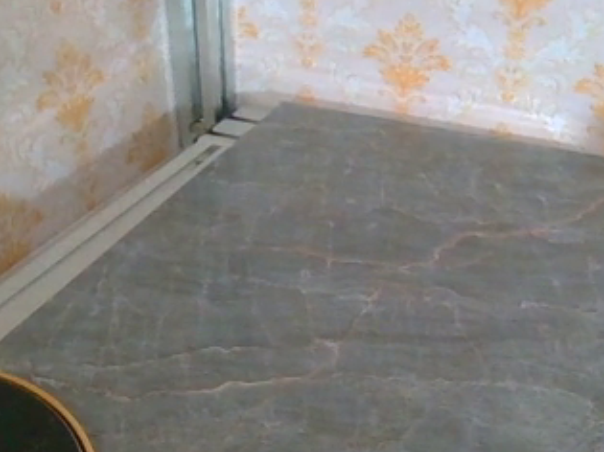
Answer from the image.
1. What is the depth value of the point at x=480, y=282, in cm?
34.1 cm
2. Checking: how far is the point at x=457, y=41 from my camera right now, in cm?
48.9 cm
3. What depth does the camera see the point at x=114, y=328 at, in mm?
314 mm
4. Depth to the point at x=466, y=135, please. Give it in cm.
49.0 cm
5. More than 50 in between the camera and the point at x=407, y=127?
no
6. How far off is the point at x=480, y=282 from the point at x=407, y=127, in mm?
181 mm
